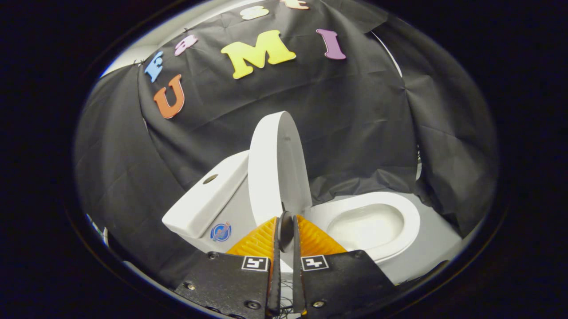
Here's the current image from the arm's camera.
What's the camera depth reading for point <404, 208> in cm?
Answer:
Approximately 35.0 centimeters
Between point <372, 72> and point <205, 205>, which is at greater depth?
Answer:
Point <372, 72>
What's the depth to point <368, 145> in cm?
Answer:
Approximately 100.7 centimeters
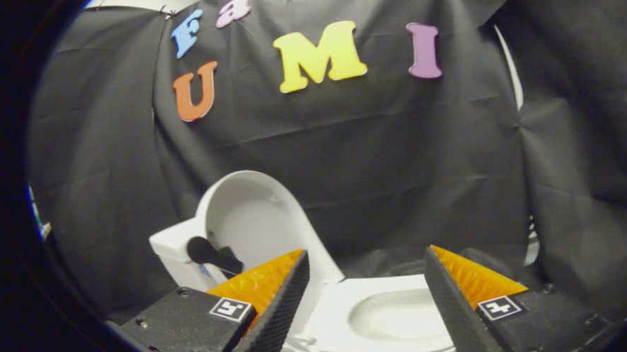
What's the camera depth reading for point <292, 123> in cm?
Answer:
Approximately 106.6 centimeters
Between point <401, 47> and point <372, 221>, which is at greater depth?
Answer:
Point <372, 221>
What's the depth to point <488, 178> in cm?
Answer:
Approximately 87.2 centimeters
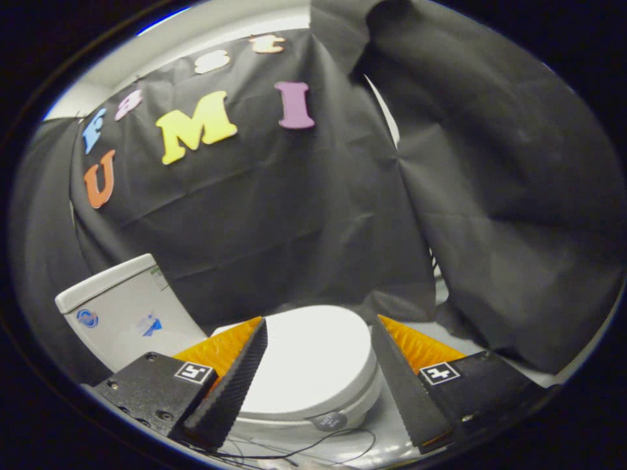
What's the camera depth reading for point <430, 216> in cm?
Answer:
Approximately 76.1 centimeters
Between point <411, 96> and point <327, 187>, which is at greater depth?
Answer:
Point <327, 187>
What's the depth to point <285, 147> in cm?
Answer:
Approximately 95.8 centimeters
